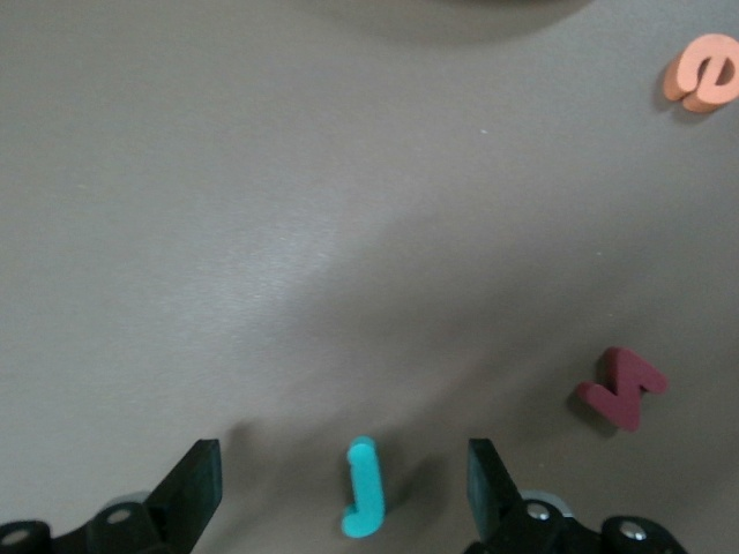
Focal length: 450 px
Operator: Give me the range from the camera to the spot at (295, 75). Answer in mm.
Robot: Maybe 168mm.
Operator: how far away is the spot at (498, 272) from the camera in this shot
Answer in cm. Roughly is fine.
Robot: 17cm, roughly.
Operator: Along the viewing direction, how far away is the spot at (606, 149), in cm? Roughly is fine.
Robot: About 17cm from the camera.
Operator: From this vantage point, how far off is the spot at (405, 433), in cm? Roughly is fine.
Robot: That's 17cm.
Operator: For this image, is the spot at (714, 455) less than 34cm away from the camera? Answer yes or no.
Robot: yes
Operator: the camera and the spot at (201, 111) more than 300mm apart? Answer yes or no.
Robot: no
